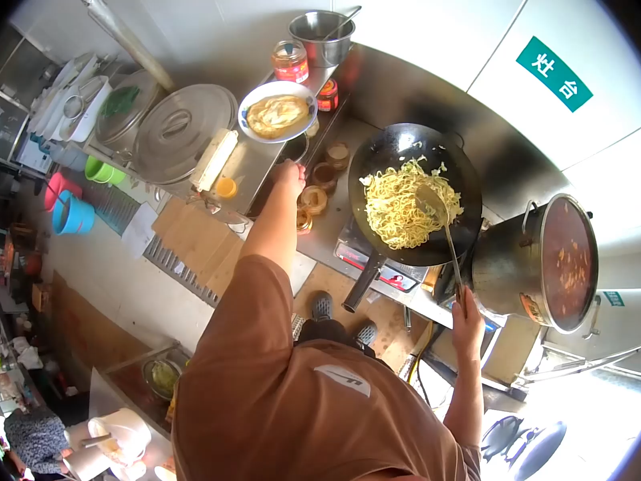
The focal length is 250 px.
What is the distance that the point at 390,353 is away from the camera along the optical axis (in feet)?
4.08

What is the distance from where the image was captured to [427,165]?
0.66 metres

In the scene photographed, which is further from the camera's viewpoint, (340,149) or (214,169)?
(340,149)

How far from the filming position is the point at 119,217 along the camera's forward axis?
1.35m

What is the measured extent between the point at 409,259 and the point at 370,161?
0.28 meters

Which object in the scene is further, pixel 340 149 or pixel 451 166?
pixel 340 149

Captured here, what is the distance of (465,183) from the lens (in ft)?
1.98

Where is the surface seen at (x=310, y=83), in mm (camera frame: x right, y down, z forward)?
(-20, -391, 526)

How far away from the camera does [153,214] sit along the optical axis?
4.506 ft

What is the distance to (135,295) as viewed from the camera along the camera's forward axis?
1.32 m

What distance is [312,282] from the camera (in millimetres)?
1314

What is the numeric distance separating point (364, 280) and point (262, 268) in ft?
0.91

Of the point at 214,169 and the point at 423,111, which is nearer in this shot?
the point at 214,169

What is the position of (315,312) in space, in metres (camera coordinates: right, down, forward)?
(-0.022, 0.374, 1.257)

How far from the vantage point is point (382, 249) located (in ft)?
1.95

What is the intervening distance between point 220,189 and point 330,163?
41.3cm

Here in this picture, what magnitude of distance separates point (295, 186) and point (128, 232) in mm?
1545

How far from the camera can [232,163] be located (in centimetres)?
47.8

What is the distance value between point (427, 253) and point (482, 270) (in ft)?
0.74

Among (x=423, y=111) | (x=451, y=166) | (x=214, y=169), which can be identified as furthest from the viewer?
(x=423, y=111)

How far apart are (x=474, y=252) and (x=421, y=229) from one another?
26.9 centimetres

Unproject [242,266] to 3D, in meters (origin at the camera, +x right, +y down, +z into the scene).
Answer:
(-0.111, 0.037, 0.339)

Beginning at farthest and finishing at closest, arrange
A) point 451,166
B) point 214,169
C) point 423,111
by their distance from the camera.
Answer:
point 423,111 > point 451,166 > point 214,169
